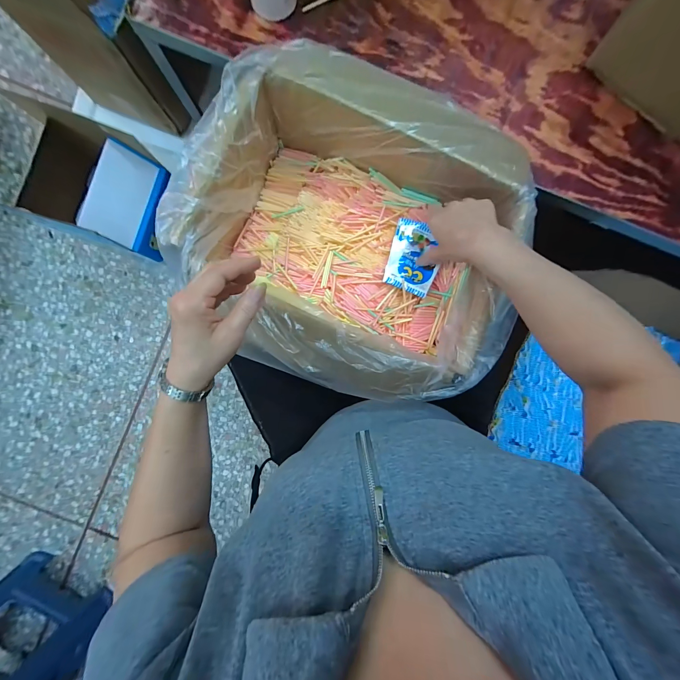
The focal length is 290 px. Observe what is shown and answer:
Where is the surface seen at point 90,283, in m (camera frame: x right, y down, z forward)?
(-0.929, -0.209, 1.083)

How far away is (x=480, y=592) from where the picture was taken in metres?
0.148

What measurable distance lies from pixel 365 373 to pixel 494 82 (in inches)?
19.94

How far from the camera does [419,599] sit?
0.169 metres

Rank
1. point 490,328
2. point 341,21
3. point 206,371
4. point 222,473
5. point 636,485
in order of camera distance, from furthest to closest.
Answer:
point 222,473, point 341,21, point 490,328, point 206,371, point 636,485

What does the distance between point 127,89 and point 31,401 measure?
1.114 meters

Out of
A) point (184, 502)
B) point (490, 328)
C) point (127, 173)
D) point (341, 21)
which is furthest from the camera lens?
point (127, 173)

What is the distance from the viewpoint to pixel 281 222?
0.520 metres

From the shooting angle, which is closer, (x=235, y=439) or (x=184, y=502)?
(x=184, y=502)

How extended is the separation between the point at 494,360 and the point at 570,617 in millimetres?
269

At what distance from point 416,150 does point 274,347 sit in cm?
33.0

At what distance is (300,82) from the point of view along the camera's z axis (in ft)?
1.232

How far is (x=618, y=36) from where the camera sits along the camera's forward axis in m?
0.412

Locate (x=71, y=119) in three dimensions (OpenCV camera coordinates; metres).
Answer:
(-0.613, -0.504, 0.663)

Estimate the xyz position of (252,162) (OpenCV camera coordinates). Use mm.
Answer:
(-133, -271, 444)

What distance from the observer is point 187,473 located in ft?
0.999

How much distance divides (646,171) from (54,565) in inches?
77.38

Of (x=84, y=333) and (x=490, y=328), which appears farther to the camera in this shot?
(x=84, y=333)

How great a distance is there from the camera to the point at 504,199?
0.394m

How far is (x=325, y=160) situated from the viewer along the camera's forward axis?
49.1 cm

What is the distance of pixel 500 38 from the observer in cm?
45.9

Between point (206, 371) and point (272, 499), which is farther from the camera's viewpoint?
point (206, 371)

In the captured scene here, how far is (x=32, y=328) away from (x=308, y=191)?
4.061 ft
